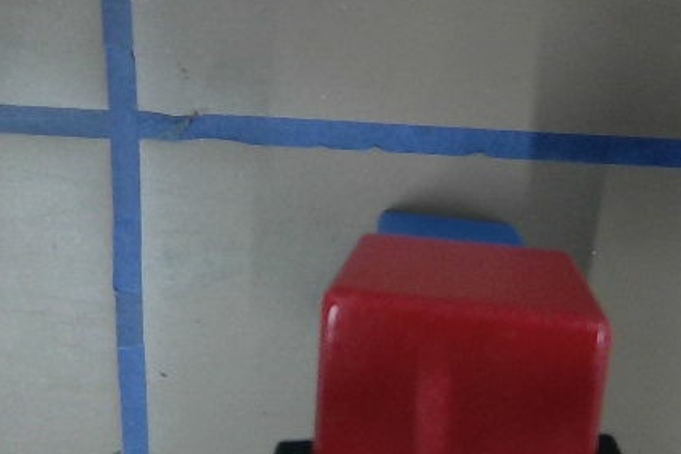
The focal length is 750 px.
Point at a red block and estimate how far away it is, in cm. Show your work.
Pixel: (464, 361)
Endpoints: (319, 386), (598, 419)
Span in the image = sqrt((598 - 319)^2 + (419 - 386)^2) = 281 px
Physical span ≈ 4.8 cm
Distance from the camera = focal length * physical span / span in the image = 750 * 4.8 / 281 = 12.8 cm
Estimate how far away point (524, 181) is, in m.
0.26
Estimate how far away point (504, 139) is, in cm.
25.7
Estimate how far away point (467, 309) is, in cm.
12.7
